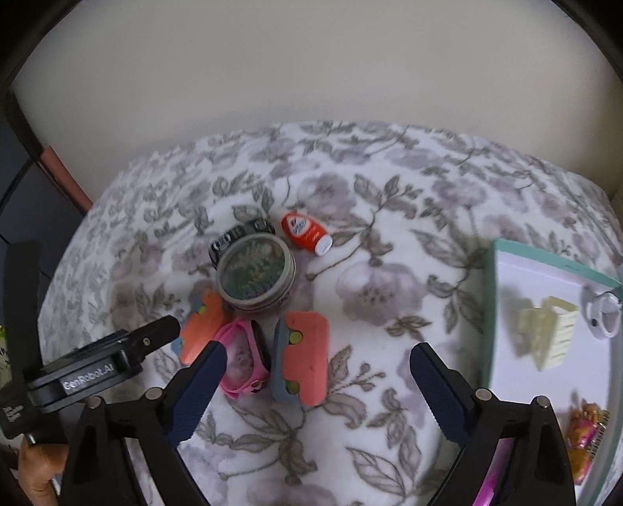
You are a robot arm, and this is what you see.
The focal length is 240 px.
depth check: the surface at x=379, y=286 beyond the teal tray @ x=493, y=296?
Yep.
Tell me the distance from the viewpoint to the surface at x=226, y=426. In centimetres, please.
15.2cm.
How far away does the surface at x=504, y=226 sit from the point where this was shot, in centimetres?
20.0cm.
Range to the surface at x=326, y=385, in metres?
0.153m.
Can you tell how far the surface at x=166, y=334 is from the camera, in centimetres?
14.0cm.
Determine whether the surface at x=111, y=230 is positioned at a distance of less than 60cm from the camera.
Yep.
